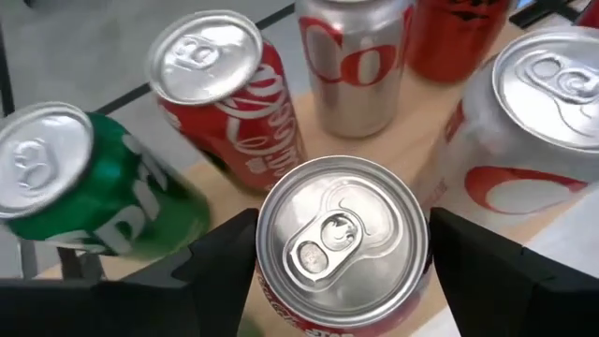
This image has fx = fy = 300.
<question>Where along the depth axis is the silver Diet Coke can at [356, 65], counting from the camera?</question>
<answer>6.5 in</answer>
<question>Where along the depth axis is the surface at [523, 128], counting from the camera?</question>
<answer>4.0 in</answer>
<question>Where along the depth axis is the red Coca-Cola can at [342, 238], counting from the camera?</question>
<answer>3.6 in</answer>
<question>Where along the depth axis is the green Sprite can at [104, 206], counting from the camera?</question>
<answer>5.3 in</answer>
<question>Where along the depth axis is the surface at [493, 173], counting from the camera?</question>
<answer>4.7 in</answer>
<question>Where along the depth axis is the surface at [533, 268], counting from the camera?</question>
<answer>2.4 in</answer>
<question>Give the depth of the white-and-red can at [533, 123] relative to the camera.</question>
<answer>4.0 in</answer>
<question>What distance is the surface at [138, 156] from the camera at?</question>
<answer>6.1 in</answer>
